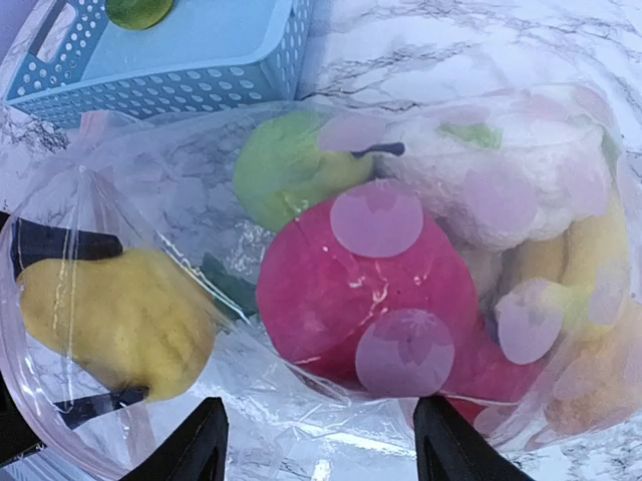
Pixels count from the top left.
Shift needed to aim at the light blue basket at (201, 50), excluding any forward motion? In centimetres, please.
10.5 cm to the left, 11.9 cm up

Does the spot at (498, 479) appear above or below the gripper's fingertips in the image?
below

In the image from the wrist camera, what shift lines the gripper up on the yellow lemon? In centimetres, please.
7.1 cm to the left, 1.4 cm up

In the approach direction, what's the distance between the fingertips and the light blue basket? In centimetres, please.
about 26.1 cm

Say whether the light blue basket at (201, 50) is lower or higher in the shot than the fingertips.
higher

